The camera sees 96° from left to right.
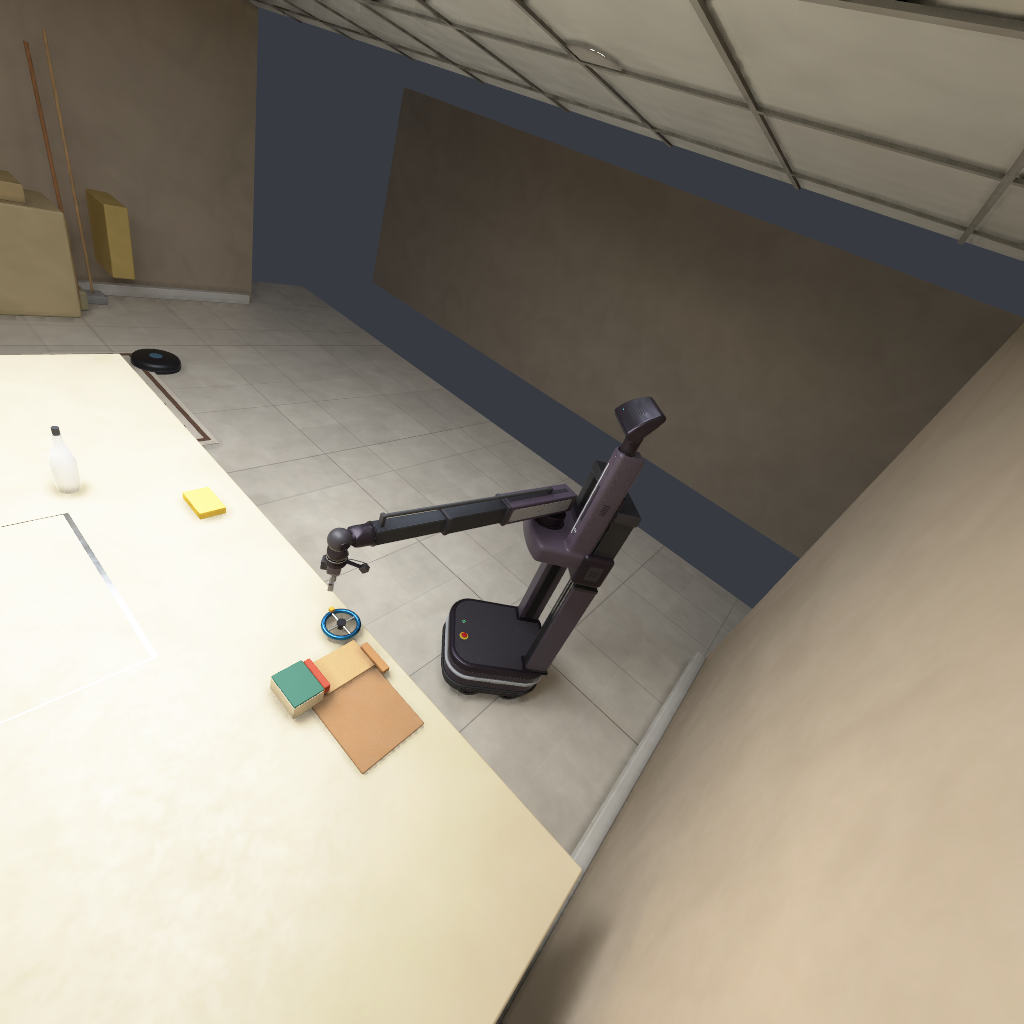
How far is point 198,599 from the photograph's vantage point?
1.45 meters

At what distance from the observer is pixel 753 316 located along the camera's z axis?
500.3 centimetres

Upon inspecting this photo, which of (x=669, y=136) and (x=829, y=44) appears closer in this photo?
(x=829, y=44)

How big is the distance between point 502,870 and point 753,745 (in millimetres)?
748

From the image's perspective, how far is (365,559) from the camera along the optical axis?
119.89 inches

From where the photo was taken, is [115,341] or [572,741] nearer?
[572,741]

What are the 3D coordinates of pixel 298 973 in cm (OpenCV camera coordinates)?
(-42.0, 90.8, 90.7)

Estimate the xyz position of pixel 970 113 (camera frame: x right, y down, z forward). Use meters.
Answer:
(1.043, -0.907, 1.049)

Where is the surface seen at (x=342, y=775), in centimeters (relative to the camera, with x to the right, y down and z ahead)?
(-44.2, 68.7, 120.3)

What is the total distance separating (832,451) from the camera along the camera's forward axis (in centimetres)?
490.2

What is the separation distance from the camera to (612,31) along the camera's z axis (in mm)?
1445

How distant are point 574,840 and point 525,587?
158.0 cm

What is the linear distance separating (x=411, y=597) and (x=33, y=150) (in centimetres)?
492.3

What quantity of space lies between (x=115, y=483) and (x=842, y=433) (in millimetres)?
5851

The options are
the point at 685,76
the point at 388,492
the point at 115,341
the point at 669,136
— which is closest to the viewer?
the point at 685,76

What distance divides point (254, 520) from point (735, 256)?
5.41 meters

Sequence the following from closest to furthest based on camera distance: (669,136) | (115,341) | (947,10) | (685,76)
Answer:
(947,10)
(685,76)
(669,136)
(115,341)

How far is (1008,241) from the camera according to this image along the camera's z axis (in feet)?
5.78

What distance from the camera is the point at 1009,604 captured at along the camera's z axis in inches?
28.80

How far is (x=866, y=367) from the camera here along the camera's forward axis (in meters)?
4.55

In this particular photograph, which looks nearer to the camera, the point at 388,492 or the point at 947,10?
the point at 947,10

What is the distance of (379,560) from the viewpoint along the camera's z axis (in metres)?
3.08

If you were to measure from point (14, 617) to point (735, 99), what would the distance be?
8.842 ft
